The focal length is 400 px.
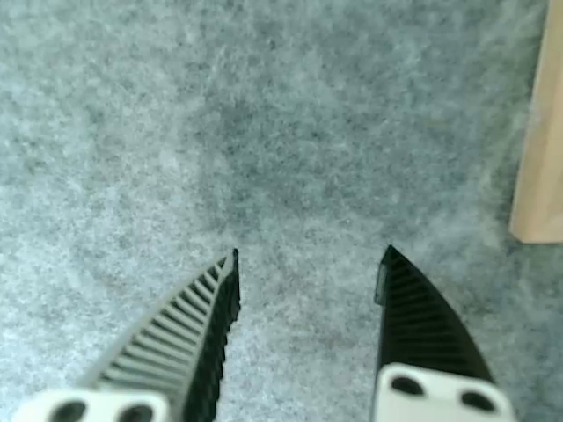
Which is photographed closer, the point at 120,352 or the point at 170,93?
the point at 120,352

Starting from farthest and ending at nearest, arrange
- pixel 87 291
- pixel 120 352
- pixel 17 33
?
pixel 87 291 > pixel 17 33 > pixel 120 352

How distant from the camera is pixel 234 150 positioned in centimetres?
11.8

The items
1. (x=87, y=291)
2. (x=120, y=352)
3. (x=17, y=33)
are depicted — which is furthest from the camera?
(x=87, y=291)

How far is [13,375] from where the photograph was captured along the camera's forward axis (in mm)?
151

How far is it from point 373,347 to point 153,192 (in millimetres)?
94

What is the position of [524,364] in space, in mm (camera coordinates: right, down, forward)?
(92, 57, 149)

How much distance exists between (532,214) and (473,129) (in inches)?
1.17

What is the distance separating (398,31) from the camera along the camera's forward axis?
0.347 feet

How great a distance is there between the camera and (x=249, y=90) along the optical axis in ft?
0.365

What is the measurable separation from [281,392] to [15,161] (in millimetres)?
121

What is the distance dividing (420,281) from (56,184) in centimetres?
11.1

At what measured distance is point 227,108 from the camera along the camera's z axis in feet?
0.371

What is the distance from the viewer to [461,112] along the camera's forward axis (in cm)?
11.4

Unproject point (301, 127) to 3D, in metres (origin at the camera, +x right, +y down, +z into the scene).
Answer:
(0.006, -0.025, 0.115)

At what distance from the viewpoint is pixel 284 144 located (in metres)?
0.117

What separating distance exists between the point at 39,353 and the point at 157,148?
0.093m

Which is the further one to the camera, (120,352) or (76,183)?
(76,183)

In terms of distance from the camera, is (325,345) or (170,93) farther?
(325,345)

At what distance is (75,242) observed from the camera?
0.130 meters

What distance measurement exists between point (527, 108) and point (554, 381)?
108 millimetres

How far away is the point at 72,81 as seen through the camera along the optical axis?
0.110m

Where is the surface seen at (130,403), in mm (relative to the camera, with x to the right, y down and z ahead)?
(-26, 33, 69)
